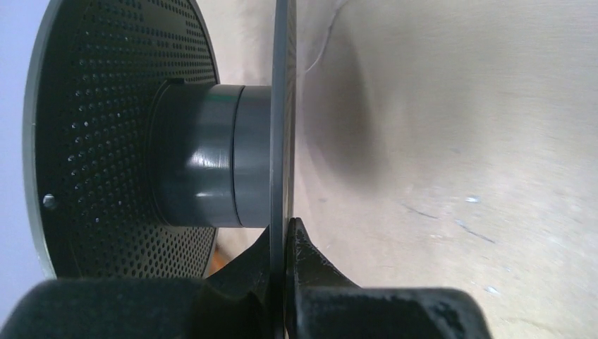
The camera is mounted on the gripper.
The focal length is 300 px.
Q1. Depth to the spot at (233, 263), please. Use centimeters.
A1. 8.9

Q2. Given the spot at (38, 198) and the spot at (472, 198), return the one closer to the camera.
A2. spot at (38, 198)

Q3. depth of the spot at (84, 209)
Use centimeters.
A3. 9.8

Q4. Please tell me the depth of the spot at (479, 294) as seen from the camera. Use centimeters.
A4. 22.7

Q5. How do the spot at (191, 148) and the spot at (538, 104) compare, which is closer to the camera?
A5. spot at (191, 148)

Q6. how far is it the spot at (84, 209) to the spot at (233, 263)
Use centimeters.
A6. 5.4

